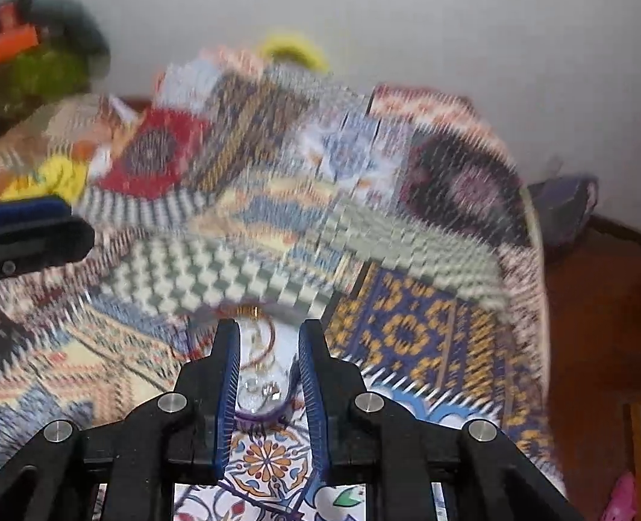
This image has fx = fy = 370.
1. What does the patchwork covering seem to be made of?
Printed fabric
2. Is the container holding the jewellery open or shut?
Open
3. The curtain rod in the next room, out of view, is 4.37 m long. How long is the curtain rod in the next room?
The curtain rod is 4.37 m long.
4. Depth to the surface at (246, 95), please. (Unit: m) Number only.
0.649
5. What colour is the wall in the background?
The wall is a pale grey.
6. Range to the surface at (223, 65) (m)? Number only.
0.686
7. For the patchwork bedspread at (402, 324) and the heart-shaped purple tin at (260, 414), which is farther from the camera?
patchwork bedspread
